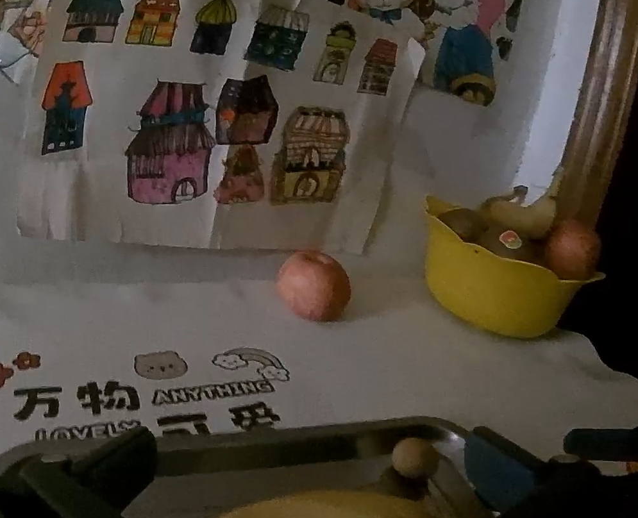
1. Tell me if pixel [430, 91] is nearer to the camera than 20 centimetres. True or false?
false
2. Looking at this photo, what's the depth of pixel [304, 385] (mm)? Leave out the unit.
352
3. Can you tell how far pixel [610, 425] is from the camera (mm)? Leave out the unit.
379
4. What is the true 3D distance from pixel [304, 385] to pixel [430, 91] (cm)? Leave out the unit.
35.9
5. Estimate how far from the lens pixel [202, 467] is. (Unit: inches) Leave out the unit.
9.7
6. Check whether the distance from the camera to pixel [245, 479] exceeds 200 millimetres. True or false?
true
